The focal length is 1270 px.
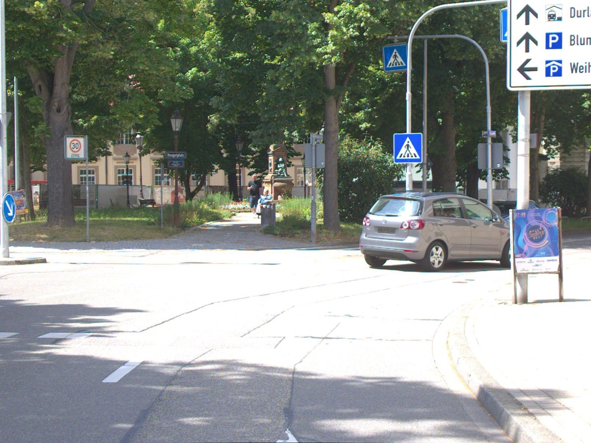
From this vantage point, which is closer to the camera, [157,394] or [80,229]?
[157,394]

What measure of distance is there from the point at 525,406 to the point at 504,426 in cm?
40

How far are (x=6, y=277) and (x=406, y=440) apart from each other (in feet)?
54.4

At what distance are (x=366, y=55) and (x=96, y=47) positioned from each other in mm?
9402

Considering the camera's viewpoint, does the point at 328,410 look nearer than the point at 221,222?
Yes

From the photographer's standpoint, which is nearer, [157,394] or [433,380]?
[157,394]

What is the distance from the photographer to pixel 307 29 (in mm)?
37492

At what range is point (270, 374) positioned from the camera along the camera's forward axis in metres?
10.9

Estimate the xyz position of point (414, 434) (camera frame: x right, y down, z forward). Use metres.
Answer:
(0.78, 1.38, 8.25)

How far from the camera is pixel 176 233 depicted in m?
38.2

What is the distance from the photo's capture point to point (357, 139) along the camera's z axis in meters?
47.5

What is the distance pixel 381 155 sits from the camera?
1859 inches

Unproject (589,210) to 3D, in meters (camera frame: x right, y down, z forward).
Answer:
(16.15, -0.62, 69.79)

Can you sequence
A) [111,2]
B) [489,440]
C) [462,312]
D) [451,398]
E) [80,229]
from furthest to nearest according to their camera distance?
[111,2], [80,229], [462,312], [451,398], [489,440]

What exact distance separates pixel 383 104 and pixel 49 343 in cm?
3730

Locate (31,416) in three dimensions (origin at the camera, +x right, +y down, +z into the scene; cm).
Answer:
(-184, 135, 879)

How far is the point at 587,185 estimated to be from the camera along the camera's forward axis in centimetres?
6851

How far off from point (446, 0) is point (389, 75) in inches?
337

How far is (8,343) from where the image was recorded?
13056mm

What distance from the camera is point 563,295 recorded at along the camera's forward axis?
18286 millimetres

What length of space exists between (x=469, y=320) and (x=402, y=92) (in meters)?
34.3

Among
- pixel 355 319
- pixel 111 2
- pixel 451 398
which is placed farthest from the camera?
pixel 111 2

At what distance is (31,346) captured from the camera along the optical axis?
12819mm
